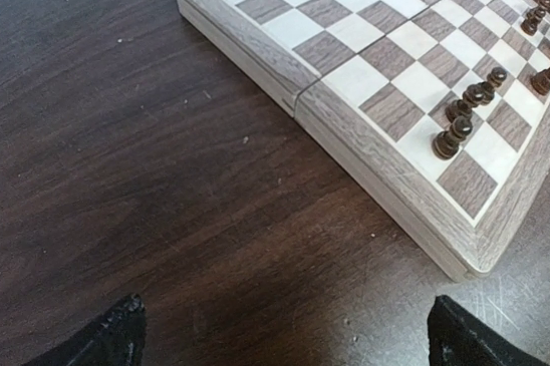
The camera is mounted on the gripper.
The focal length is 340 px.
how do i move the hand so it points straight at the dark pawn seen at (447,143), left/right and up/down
right by 8.5cm, up by 1.8cm
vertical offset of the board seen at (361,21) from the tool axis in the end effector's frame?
up by 7.4cm
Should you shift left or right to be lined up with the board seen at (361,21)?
right
